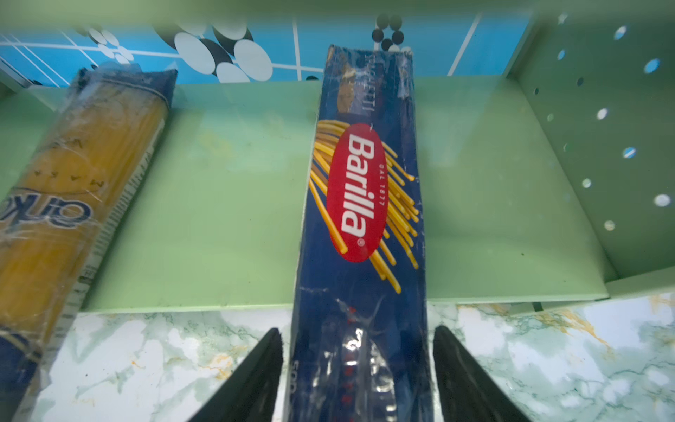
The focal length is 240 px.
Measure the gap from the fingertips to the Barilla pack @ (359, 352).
7 millimetres
